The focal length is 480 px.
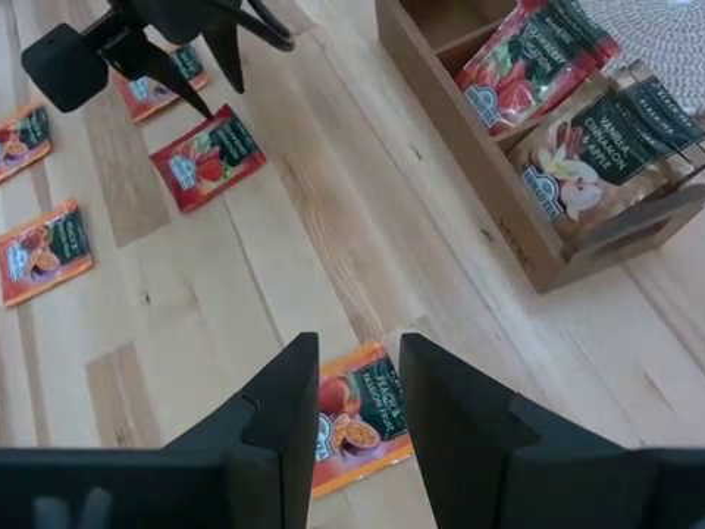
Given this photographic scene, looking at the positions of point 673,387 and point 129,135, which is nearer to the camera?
point 673,387

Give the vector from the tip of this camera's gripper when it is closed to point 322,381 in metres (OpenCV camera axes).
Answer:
(-0.020, 0.050, 0.174)

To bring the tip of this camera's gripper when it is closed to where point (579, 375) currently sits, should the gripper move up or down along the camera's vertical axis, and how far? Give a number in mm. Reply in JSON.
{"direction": "down", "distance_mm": 41}

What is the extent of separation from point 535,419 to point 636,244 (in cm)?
23.7

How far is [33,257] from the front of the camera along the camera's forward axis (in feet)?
1.142

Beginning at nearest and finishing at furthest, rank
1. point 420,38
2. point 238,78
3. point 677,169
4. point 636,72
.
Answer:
point 677,169 → point 636,72 → point 420,38 → point 238,78

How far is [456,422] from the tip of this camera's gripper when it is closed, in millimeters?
38

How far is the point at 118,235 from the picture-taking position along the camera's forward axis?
0.347 metres

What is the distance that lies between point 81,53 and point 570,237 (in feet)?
0.961

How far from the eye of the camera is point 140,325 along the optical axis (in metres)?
0.316

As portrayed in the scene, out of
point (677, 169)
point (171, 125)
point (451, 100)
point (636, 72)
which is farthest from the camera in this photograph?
point (171, 125)

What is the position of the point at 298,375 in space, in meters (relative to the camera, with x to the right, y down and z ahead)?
(-0.009, 0.019, 0.081)

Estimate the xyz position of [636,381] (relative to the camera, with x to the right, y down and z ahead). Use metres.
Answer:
(0.151, 0.062, 0.265)

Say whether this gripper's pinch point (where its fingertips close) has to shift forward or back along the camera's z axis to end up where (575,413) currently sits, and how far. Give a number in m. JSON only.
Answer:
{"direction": "forward", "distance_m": 0.153}

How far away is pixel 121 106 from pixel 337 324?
0.277m

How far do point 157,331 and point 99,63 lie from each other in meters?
0.170

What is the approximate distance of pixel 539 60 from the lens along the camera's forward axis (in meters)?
0.282

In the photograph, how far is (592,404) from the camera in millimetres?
263

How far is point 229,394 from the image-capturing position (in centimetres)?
29.0

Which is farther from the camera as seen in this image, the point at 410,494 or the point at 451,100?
the point at 451,100

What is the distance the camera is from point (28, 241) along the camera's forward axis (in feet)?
1.164

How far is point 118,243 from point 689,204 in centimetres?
35.1

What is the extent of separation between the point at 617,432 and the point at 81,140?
1.437ft

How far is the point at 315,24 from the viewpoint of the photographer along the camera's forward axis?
15.78 inches

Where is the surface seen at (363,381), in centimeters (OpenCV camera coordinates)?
(0.6, 6.8, 28.0)

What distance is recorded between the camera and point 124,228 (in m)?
0.349
